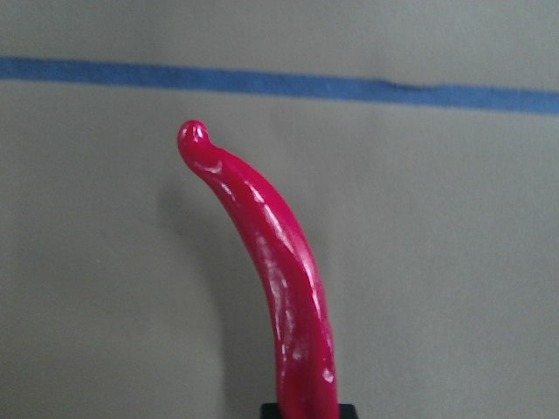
point column 330, row 164 camera range:
18.2 cm
point column 244, row 374 depth estimate:
18.1 cm
estimated depth of point column 98, row 68:
17.9 cm
sensor-to-point column 540, row 205 distance:
18.3 cm
point column 477, row 54 observed depth:
18.1 cm
distance from point column 98, row 68 to point column 358, row 127:
11.8 cm
depth reading for point column 358, row 127:
18.2 cm
true distance point column 294, row 164 to point column 244, row 374:
9.7 cm
